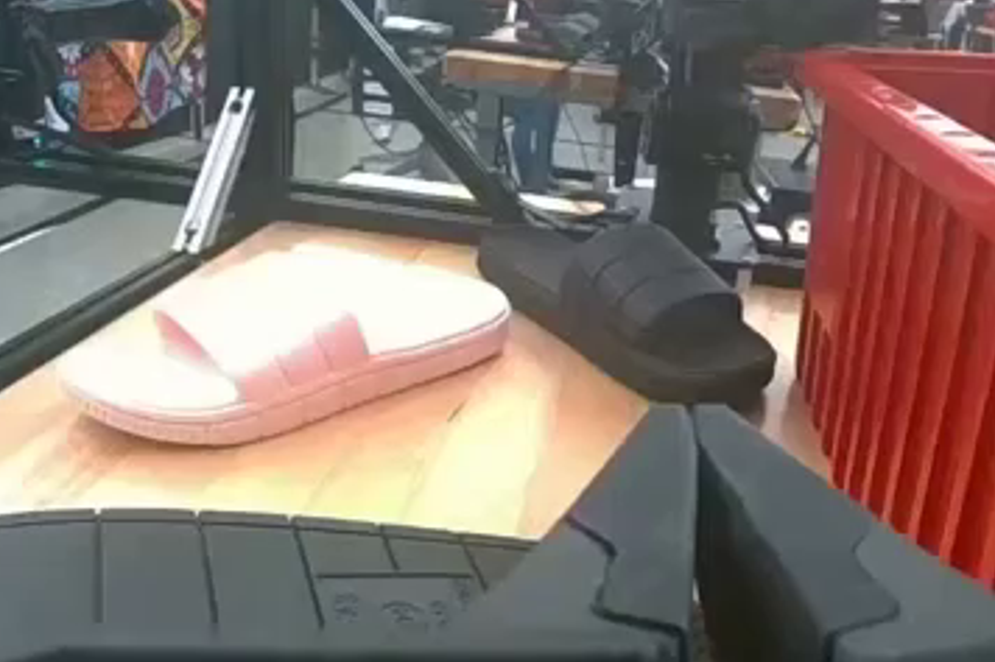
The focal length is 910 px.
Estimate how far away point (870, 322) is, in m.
0.406
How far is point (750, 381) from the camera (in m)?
0.537
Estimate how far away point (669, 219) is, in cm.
76.2
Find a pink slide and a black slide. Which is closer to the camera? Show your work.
Pink slide: pixel (320, 325), depth ≈ 47.3 cm
Black slide: pixel (619, 291), depth ≈ 56.3 cm
Depths: 47.3 < 56.3
Closer: pink slide
